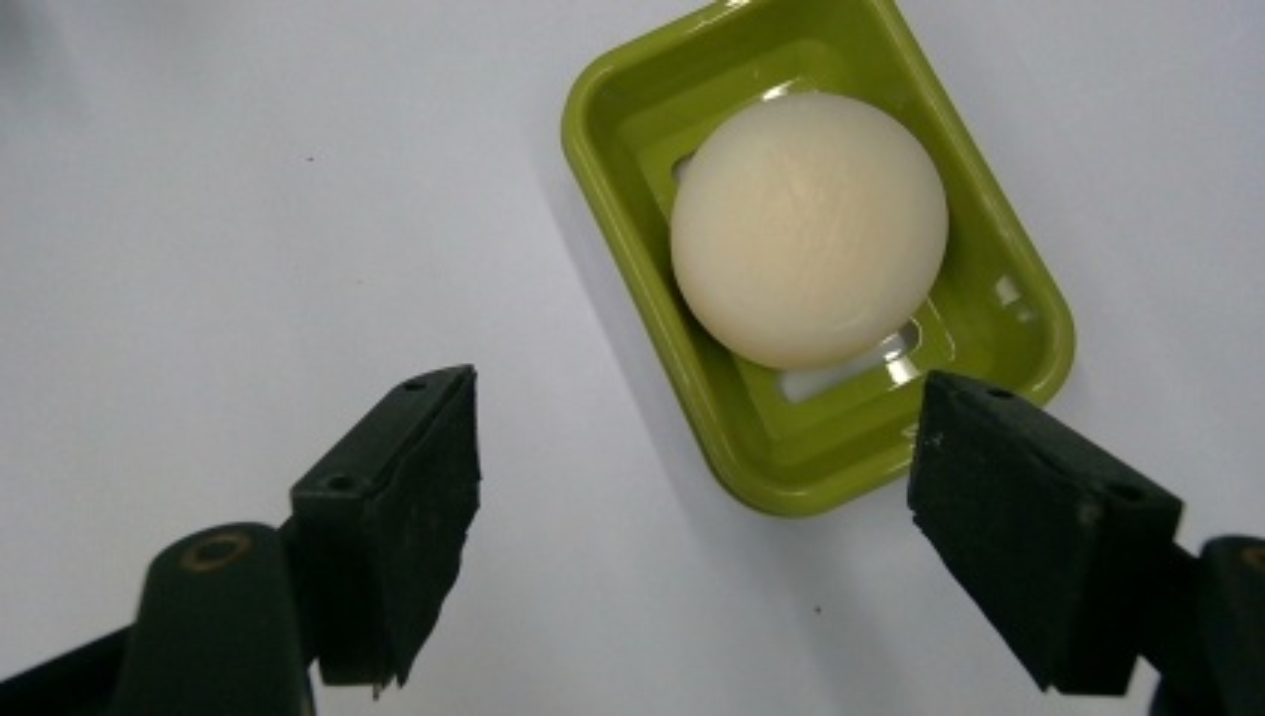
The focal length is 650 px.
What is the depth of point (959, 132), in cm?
15.8
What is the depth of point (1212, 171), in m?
0.185
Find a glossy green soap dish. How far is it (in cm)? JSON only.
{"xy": [986, 320], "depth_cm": 17.0}
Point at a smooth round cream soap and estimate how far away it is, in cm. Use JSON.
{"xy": [807, 231], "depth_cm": 14.8}
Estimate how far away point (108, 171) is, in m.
0.217
